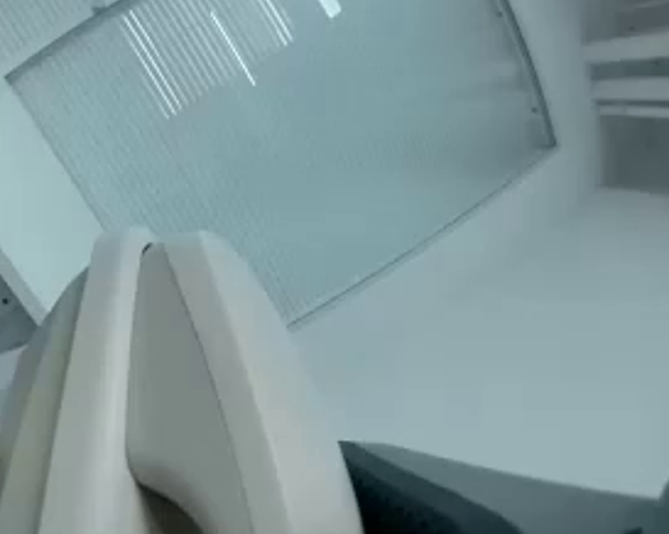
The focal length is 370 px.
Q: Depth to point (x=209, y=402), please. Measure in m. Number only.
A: 0.072
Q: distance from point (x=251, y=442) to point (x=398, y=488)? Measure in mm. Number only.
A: 35
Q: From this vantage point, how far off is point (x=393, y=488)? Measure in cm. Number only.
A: 8.0
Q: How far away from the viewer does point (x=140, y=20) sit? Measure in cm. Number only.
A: 80.4
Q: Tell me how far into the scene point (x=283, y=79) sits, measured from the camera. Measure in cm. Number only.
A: 102.3
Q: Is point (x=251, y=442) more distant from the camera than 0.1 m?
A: no
